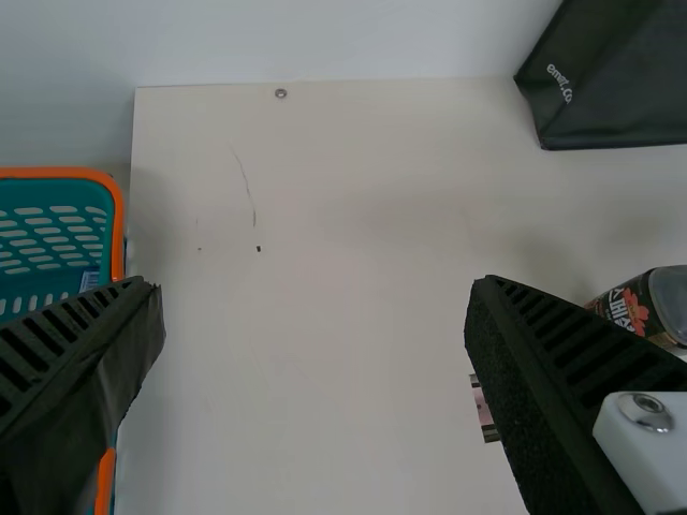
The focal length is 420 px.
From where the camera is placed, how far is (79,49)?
1.430 ft

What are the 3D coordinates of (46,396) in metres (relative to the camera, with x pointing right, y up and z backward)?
(-0.051, -0.025, -0.071)

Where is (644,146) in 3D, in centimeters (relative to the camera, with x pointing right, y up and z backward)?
(39.9, 13.9, -55.0)

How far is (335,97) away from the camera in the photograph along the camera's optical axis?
1.712 ft

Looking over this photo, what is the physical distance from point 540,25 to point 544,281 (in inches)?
12.41

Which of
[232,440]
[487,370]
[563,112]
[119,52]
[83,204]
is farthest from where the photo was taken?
[563,112]

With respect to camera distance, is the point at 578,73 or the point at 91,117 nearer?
the point at 578,73

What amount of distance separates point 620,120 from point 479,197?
0.211 meters

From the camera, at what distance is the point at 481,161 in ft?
1.669

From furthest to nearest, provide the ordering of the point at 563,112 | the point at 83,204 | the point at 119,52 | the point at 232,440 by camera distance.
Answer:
the point at 563,112 > the point at 119,52 > the point at 83,204 > the point at 232,440

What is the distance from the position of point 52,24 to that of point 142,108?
108mm

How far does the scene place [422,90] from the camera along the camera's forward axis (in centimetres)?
54.4

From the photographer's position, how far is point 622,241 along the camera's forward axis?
484 millimetres

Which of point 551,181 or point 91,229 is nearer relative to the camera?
point 91,229

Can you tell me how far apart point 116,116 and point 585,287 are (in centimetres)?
59.3

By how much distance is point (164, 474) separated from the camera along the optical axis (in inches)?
13.29

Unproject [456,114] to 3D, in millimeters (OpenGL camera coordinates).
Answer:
(145, 175, -535)

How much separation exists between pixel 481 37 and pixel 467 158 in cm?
15.1

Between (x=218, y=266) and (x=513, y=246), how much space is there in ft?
1.042

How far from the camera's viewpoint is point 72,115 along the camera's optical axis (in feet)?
1.674

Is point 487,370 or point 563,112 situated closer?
point 487,370

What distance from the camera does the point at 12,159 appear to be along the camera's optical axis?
55.8cm

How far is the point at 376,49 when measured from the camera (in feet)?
1.643
